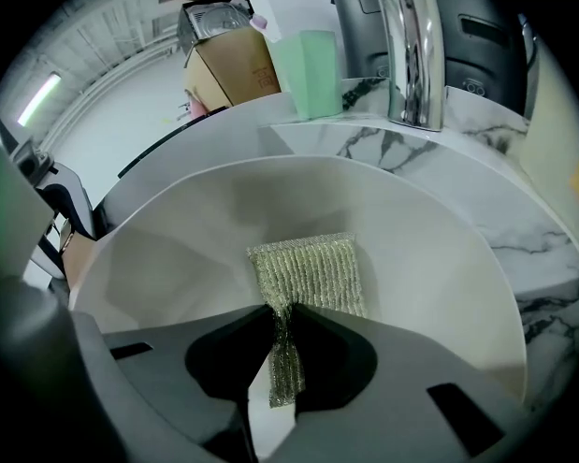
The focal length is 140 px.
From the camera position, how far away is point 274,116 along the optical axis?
19.1 centimetres

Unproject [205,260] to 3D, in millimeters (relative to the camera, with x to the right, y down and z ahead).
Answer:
(-76, 26, 115)

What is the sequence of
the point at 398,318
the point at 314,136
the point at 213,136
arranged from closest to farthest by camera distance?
1. the point at 398,318
2. the point at 314,136
3. the point at 213,136

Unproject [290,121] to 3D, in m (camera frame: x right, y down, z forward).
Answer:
(0.001, -0.138, 0.151)

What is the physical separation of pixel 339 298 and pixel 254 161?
0.13 m

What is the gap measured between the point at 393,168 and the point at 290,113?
0.20m

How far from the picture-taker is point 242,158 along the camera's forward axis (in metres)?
0.20

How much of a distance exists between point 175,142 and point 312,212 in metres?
0.19

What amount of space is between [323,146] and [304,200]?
0.207 ft

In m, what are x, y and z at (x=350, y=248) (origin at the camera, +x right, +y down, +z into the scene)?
(0.053, 0.015, 0.117)

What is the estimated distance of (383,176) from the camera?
90 mm

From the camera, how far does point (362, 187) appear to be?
3.91 inches

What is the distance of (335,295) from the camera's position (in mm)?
111

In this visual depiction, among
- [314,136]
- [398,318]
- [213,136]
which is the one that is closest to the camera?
[398,318]

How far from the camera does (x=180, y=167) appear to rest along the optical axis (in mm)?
149

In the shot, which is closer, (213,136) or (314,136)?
(314,136)

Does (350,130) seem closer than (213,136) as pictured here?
Yes

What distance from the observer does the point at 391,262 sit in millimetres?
95

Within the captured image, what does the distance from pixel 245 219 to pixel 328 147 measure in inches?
4.09

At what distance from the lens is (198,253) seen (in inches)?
4.36

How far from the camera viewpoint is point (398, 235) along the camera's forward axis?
91 millimetres

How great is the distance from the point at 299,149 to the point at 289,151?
0.069 feet
